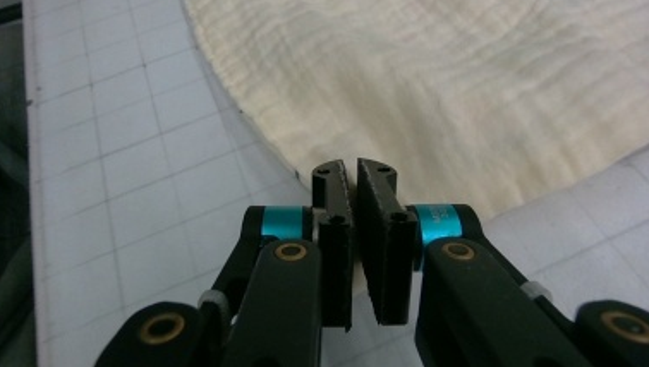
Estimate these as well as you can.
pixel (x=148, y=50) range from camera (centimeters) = 15.8
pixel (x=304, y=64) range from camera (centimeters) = 14.8
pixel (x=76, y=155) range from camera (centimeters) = 13.6
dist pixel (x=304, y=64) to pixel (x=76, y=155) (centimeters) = 9.4
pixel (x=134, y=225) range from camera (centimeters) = 12.2
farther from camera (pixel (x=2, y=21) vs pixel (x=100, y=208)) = pixel (x=2, y=21)
